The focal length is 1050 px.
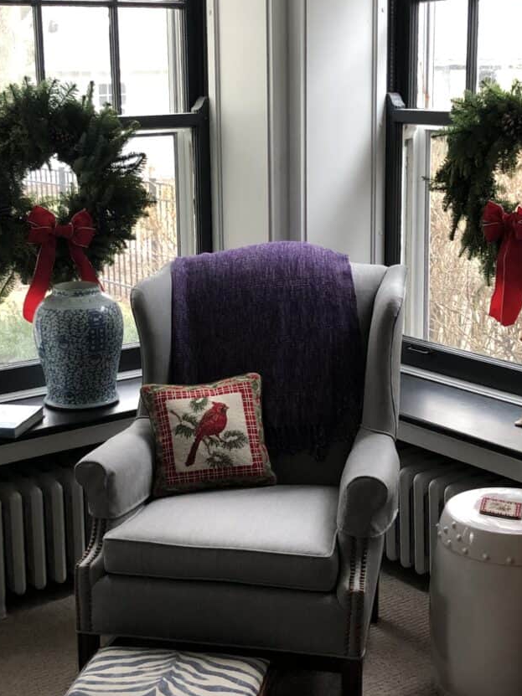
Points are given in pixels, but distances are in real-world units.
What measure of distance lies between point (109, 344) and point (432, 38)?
1395 mm

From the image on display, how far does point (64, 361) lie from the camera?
3.00m

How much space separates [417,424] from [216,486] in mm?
630

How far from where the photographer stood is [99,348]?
3016 mm

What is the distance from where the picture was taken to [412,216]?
3.45 meters

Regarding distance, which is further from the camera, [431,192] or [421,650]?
[431,192]

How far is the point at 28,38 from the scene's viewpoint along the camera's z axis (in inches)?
123

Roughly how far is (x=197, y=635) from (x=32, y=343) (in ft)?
4.18

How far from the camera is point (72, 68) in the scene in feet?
10.5

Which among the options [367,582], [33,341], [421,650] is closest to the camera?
[367,582]

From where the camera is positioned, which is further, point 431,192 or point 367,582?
point 431,192

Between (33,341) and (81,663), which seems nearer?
(81,663)

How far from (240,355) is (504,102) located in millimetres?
977

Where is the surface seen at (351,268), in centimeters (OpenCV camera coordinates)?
(25, -22, 294)

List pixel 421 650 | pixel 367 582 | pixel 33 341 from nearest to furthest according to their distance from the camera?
pixel 367 582 < pixel 421 650 < pixel 33 341

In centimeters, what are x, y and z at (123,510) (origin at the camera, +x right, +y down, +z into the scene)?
(-33, 39, 253)

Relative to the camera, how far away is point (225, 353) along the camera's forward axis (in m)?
2.89

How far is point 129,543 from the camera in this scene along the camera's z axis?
7.94 feet

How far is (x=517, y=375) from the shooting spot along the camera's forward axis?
10.1 feet

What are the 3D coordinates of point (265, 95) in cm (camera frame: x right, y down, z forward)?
(1, -80, 332)

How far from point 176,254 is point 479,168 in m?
1.15

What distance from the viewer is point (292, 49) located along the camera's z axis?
10.8 feet

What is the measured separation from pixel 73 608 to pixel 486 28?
6.82 ft
